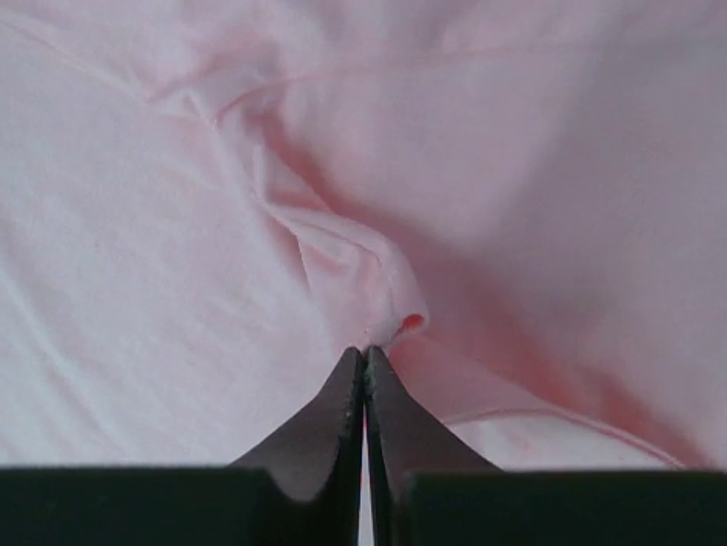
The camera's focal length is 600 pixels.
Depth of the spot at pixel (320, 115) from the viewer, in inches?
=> Approximately 6.1 inches
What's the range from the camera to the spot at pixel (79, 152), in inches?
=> Approximately 6.9 inches
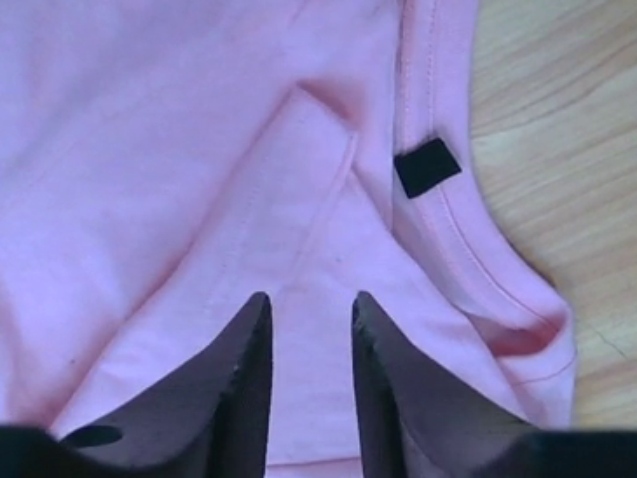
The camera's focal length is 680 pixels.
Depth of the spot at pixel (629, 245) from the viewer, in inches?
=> Approximately 9.7 inches
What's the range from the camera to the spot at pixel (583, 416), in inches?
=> Approximately 11.1 inches
